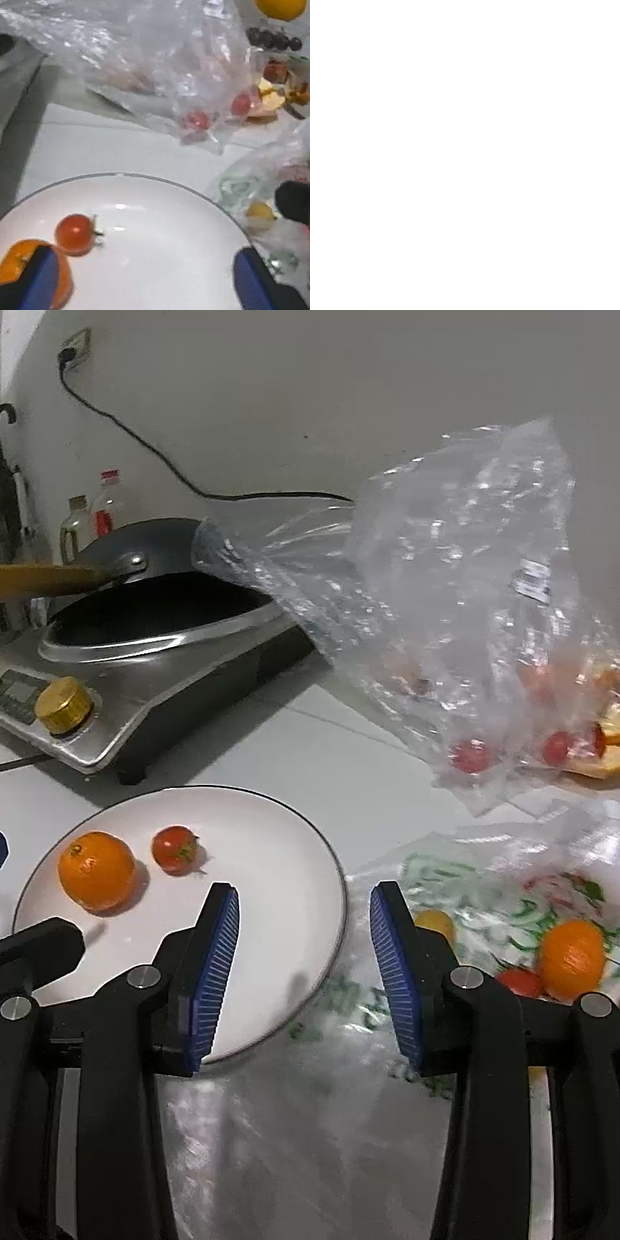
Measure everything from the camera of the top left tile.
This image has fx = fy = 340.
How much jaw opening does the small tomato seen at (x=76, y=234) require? I'd say 2.8 cm.
